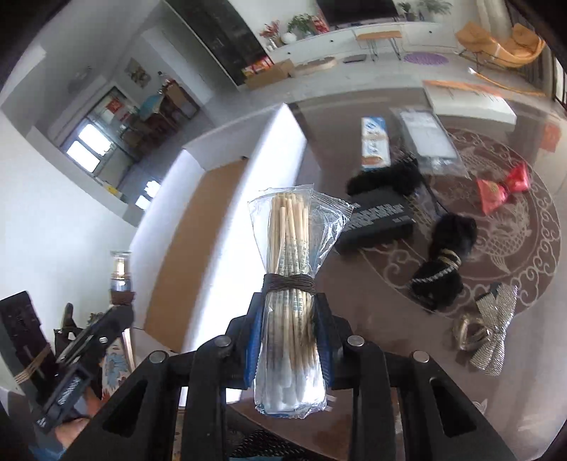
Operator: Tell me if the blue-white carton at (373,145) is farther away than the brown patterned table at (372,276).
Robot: yes
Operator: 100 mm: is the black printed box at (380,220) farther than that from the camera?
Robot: yes
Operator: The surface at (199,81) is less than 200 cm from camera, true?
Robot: no
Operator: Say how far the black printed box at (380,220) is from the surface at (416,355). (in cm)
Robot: 17.5 cm
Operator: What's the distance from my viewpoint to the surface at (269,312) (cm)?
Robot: 9.7 cm
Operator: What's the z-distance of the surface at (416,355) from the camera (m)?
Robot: 0.061 m
